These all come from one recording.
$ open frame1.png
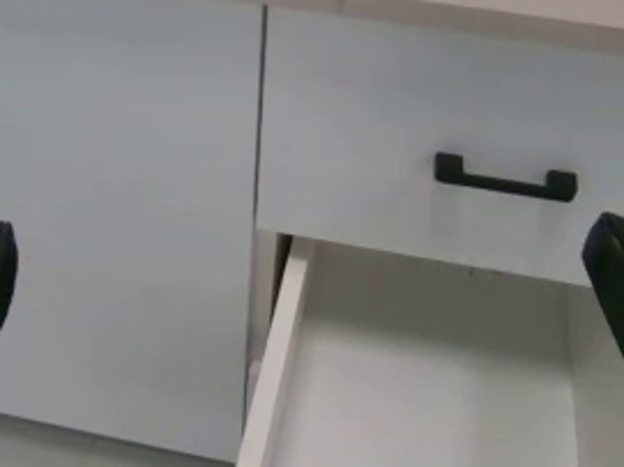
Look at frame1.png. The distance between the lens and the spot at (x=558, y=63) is 516 millimetres.
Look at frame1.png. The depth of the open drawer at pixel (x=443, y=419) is 748 millimetres.
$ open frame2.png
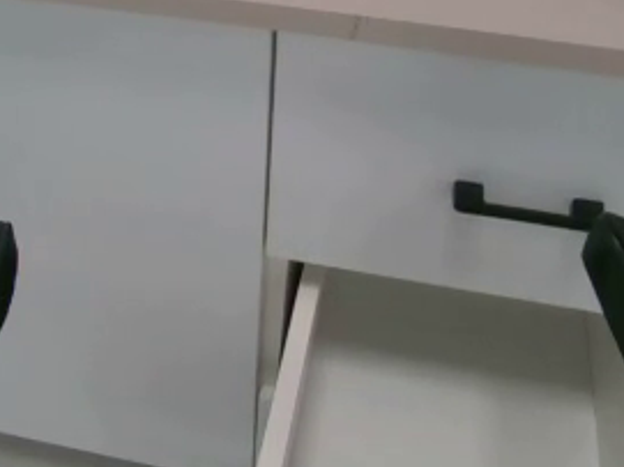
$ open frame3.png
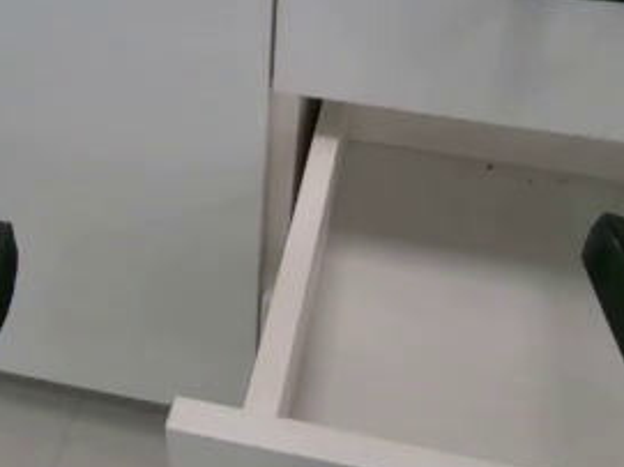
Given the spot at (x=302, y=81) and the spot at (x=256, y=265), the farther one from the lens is the spot at (x=256, y=265).
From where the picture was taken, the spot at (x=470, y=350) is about 596 millimetres away.
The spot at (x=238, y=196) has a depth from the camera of 587 millimetres.
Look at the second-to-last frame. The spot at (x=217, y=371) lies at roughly 765 millimetres from the camera.
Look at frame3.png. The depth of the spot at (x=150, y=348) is 740 millimetres.
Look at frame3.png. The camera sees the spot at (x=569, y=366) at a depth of 594 millimetres.
